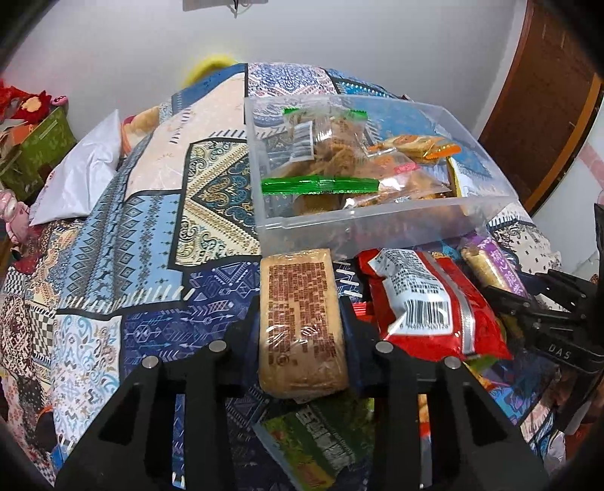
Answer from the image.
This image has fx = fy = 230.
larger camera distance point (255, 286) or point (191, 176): point (191, 176)
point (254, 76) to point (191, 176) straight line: 26 centimeters
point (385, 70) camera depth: 106 centimeters
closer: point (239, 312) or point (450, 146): point (239, 312)
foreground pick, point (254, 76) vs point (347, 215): point (347, 215)
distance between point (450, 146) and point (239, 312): 25 centimeters
